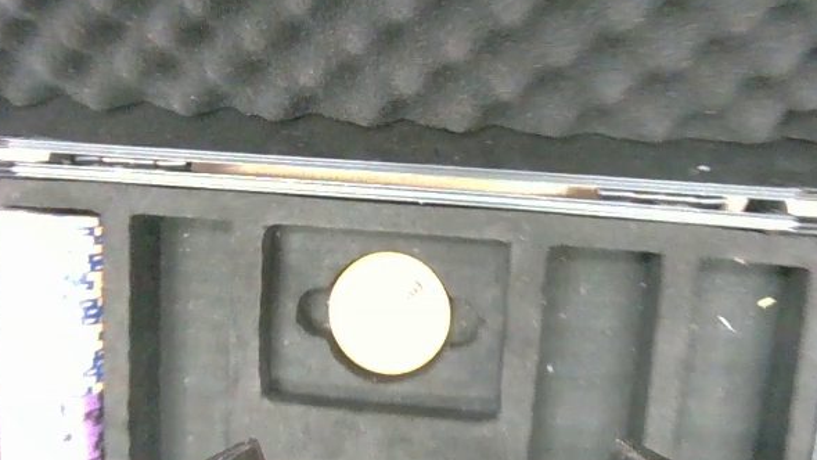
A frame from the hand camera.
**For a two-finger grasp, how wide is the yellow disc at [391, 301]?**
~48 millimetres

**If you measured straight from the lid at [758, 81] to the yellow disc at [391, 301] with a ruler, what would you get?**
~147 millimetres

**Do you think the lid at [758, 81] or the yellow disc at [391, 301] is closer to the camera?**
the lid

